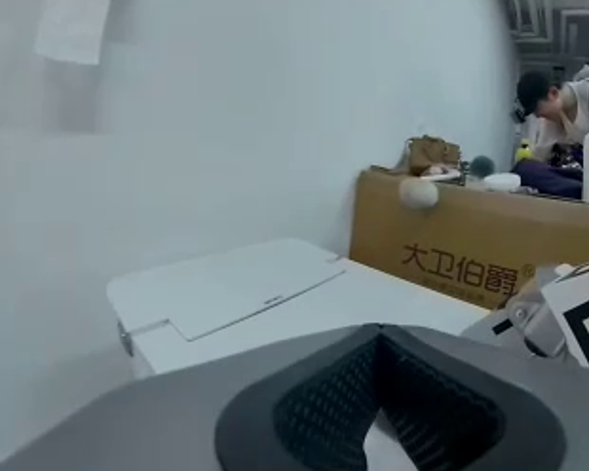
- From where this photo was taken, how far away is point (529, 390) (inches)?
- 2.1 inches.
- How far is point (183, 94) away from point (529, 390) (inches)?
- 26.0 inches.
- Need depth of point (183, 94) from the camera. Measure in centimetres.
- 55.1 centimetres.
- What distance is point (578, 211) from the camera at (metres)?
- 0.448 metres.
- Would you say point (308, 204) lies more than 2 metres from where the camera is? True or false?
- False.
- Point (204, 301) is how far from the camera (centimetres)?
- 39.8 centimetres.
